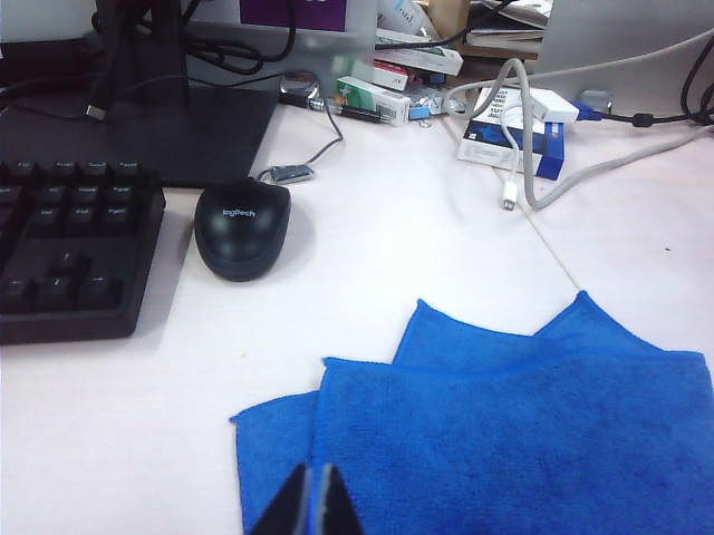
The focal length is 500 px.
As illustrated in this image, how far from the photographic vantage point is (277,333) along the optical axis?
28.6 centimetres

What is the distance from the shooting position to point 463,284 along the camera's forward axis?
338mm

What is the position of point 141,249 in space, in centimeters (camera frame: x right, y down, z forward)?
(-13.0, -1.1, 29.3)

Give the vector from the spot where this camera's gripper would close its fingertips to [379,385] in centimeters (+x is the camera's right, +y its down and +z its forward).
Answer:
(1.6, 1.8, 14.9)

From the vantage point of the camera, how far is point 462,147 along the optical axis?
48.9 centimetres

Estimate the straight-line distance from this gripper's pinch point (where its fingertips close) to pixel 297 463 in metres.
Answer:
0.134

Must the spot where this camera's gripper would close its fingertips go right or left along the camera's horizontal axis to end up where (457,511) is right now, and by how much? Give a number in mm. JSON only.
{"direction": "right", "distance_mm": 46}

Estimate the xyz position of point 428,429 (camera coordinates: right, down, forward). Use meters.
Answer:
(0.028, 0.073, 0.229)

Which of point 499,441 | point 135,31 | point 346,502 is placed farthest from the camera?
point 135,31

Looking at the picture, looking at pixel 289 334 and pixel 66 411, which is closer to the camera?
pixel 66 411

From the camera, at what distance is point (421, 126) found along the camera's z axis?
55.5 centimetres

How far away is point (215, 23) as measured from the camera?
0.517 meters

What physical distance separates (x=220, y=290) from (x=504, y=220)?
0.759 feet

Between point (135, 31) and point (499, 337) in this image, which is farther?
point (135, 31)

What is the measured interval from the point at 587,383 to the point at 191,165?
332mm

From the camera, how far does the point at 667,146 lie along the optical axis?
0.564 meters

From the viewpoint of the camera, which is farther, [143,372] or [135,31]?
[135,31]

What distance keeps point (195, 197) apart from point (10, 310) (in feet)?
0.550

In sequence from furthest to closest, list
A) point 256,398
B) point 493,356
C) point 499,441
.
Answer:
point 493,356 > point 256,398 > point 499,441

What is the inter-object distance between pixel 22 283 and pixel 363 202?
0.788ft

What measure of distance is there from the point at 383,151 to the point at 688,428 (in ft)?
1.136

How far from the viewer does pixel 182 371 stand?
25.9 centimetres

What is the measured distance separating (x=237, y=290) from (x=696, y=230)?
0.377 metres

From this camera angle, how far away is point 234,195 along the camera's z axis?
0.338m

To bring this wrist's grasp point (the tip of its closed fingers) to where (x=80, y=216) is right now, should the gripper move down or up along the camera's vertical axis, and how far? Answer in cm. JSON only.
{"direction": "up", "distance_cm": 6.8}

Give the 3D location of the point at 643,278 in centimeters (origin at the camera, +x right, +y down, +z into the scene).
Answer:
(19.7, 0.7, 36.3)

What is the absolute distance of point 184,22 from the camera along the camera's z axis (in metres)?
0.478
